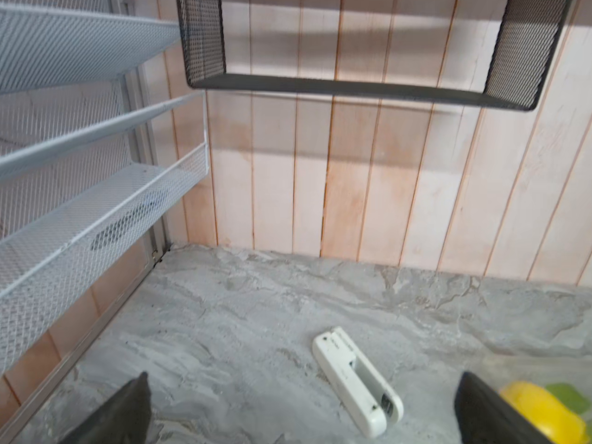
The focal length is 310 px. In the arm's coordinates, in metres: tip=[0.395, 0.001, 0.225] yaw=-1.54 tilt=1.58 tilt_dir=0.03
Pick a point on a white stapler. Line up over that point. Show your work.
White stapler: pixel (356, 382)
Spot straight below the gripper: below the image
Gap right in the image ≈ 0.060 m
Gap up in the image ≈ 0.136 m
Image right, in the arm's axes = (cos(yaw), sin(yaw)) = (cos(-1.54), sin(-1.54)) = (0.031, -1.000)
Image up, in the arm's axes = (-sin(yaw), cos(yaw)) = (1.000, 0.031)
Move = gap right × image right + gap up × image up = 0.060 × (0.031, -1.000) + 0.136 × (1.000, 0.031) = (0.138, -0.056) m
New position = tip + move = (0.395, 0.001) + (0.138, -0.056) = (0.533, -0.055) m
Length of the move = √(0.138² + (-0.056)²) = 0.149 m
Lined up before moving (within 0.02 m)? 0.149 ≥ 0.02, so no
